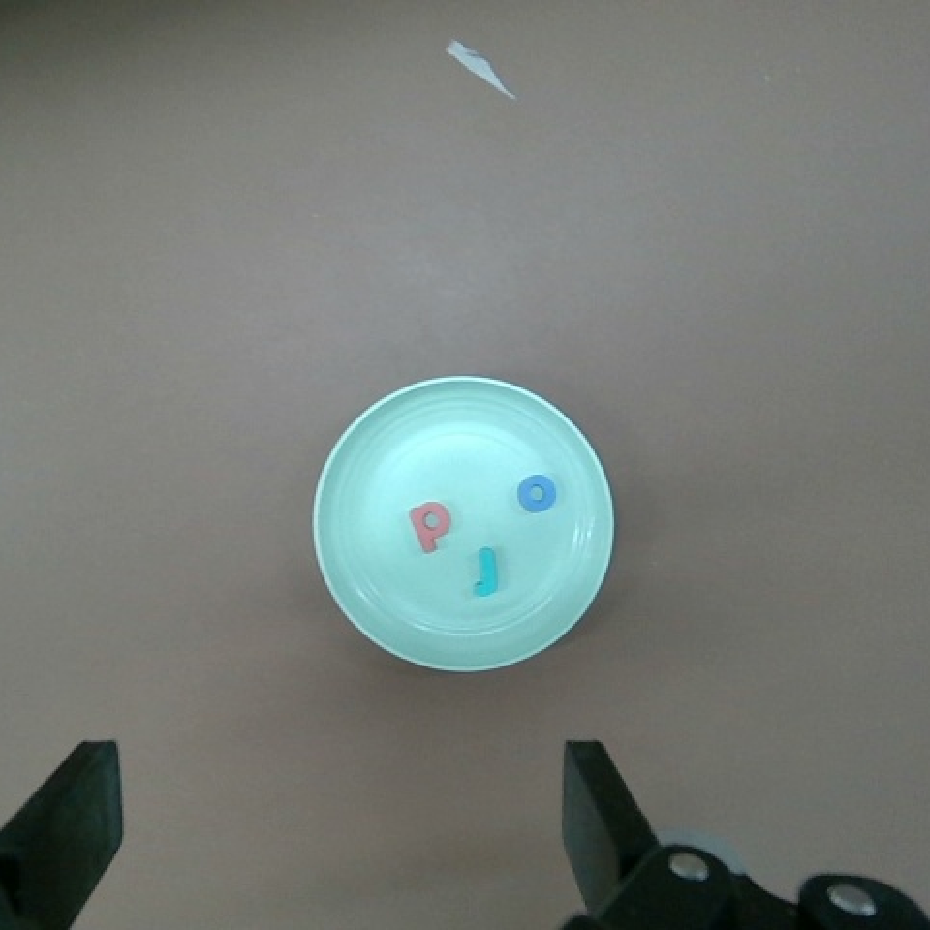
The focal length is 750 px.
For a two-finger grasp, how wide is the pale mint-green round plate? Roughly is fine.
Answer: Approximately 19 centimeters
